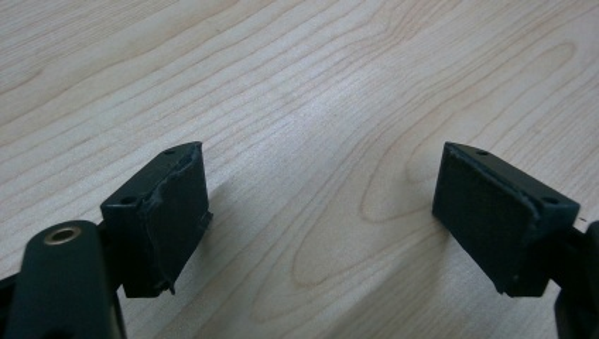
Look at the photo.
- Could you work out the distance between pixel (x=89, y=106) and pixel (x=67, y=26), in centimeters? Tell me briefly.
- ~4.9 cm
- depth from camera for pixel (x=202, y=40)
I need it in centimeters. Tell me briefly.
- About 13.3 cm from the camera.
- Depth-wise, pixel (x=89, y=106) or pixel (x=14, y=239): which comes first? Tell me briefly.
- Closer: pixel (x=14, y=239)
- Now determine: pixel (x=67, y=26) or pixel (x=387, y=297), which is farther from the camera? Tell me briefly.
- I'd go with pixel (x=67, y=26).
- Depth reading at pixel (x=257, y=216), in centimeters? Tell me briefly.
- Around 10.0 cm.
